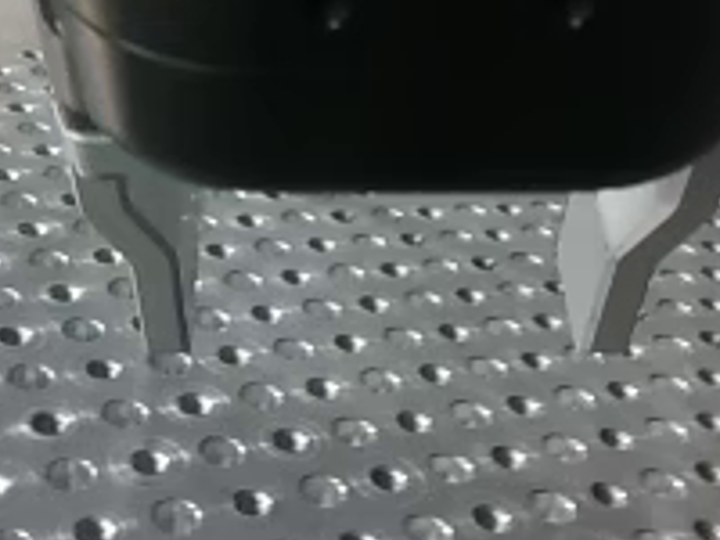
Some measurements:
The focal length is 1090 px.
Of the perforated plate at (x=430, y=527) and the surface at (x=343, y=376), the one in front from the camera's view is the perforated plate at (x=430, y=527).
Looking through the camera, the surface at (x=718, y=253) is about 0.331 meters away.
From where the picture was taken, the surface at (x=99, y=383) is about 0.209 meters away.
The distance from the camera to the surface at (x=711, y=289) is 0.308 meters.
